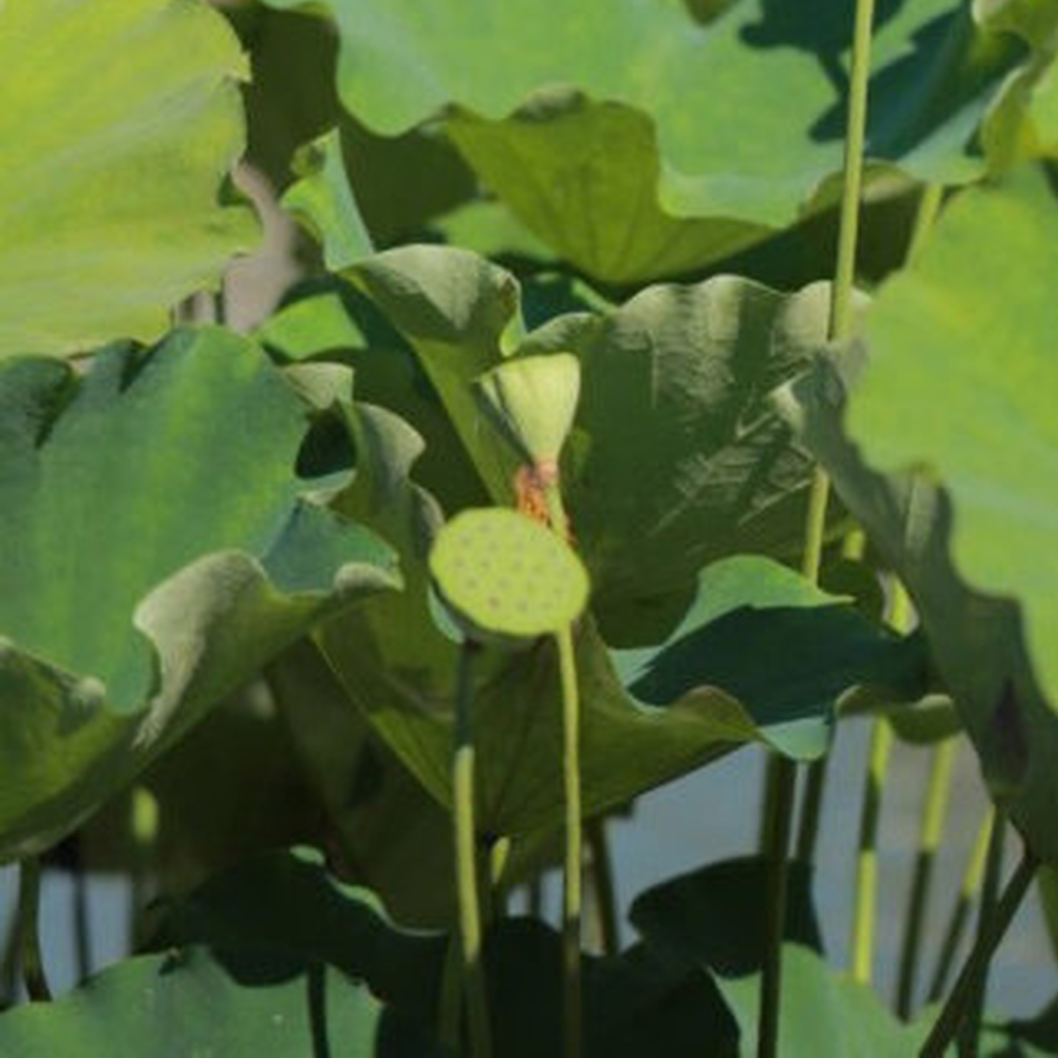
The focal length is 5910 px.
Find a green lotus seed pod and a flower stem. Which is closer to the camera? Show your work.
Green lotus seed pod: at (505, 575), depth ≈ 209.0 cm
Flower stem: at (855, 159), depth ≈ 243.7 cm
Depths: 209.0 < 243.7
Closer to the camera: green lotus seed pod
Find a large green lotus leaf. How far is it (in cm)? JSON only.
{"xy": [575, 8], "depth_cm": 298.1}
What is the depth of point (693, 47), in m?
2.97
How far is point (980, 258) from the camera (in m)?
2.19
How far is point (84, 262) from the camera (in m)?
2.52
